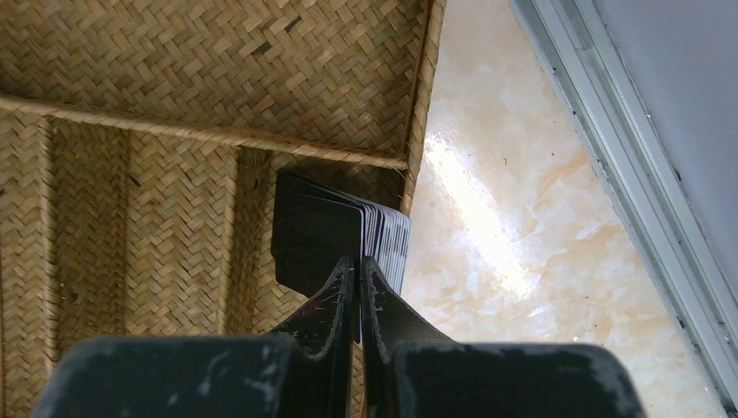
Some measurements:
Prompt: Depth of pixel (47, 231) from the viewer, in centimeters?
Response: I'd estimate 17.4 centimeters.

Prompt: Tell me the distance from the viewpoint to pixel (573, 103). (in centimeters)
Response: 22.3 centimeters, roughly.

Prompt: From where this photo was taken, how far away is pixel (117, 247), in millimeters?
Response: Roughly 228 millimeters from the viewpoint.

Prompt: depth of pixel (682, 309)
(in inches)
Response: Somewhere near 10.0 inches.

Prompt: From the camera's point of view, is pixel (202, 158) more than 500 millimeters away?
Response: no

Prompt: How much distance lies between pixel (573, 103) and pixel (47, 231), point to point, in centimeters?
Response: Roughly 28.7 centimeters in a straight line.

